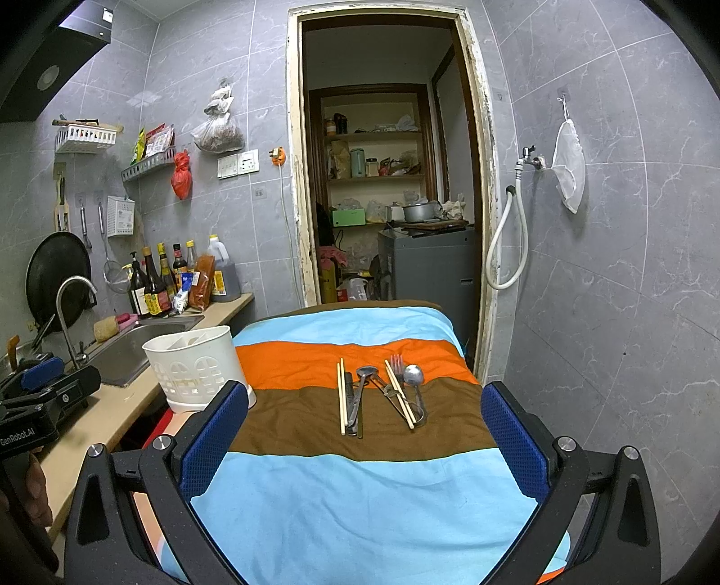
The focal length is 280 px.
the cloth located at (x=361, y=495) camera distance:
9.3 in
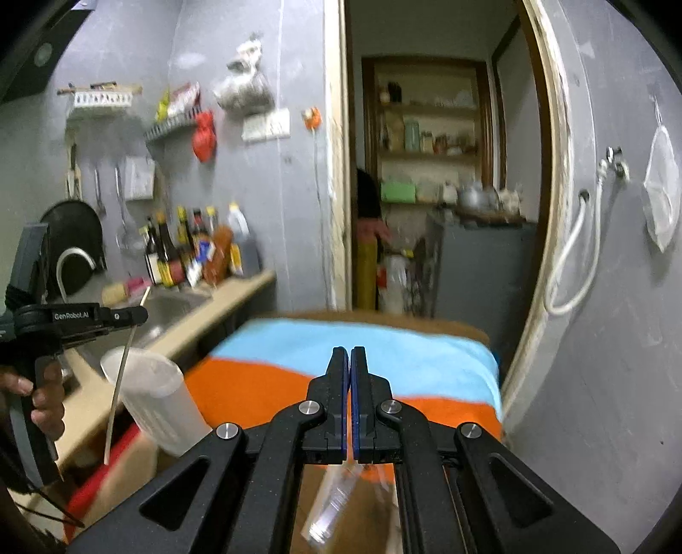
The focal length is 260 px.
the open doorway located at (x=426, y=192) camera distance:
71.6 in
